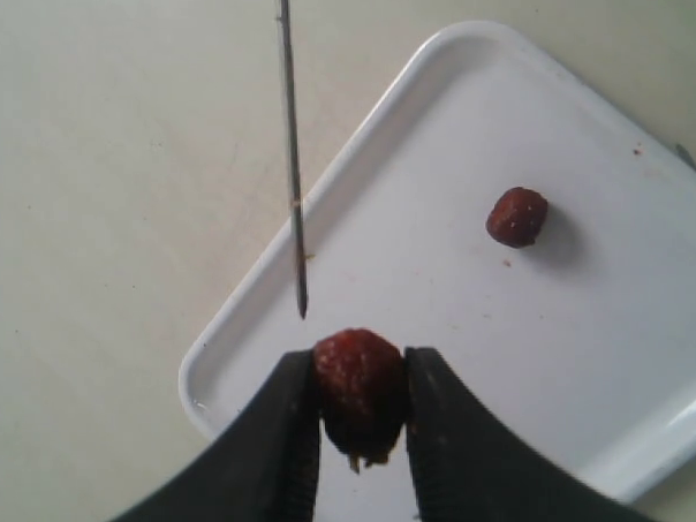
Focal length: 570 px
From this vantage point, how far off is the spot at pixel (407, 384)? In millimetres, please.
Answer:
about 112 mm
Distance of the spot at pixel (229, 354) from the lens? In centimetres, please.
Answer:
about 31.6 cm
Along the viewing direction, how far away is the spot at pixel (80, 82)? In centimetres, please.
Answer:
about 32.5 cm
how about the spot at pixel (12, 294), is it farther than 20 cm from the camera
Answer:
yep
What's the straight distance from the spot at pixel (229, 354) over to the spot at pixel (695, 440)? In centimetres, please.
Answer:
about 22.2 cm
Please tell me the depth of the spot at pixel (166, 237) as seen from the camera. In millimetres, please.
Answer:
about 322 mm
